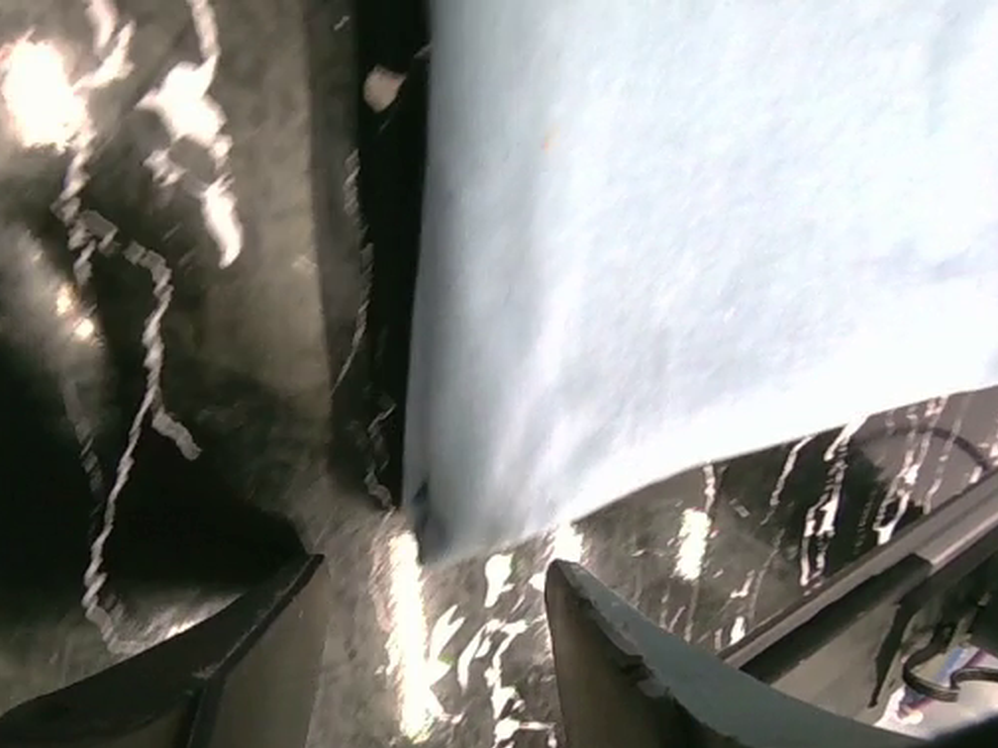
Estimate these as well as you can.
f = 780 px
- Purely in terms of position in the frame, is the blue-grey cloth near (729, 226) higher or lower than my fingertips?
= higher
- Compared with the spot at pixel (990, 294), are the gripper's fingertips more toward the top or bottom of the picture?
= bottom
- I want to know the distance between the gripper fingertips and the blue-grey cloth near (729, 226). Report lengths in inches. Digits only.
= 3.8
